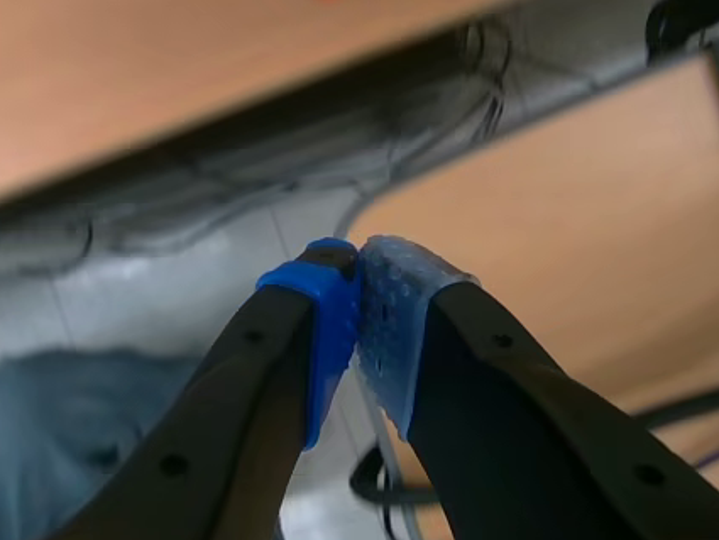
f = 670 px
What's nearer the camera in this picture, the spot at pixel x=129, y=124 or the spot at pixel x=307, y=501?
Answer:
spot at pixel x=129, y=124
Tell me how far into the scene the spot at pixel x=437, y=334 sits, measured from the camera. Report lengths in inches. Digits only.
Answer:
4.2
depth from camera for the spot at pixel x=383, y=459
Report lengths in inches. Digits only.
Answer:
16.4
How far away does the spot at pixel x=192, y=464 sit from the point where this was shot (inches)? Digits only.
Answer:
2.7
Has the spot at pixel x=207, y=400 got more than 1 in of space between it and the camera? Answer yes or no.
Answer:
yes
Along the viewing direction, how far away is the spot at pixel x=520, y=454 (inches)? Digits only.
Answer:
3.3
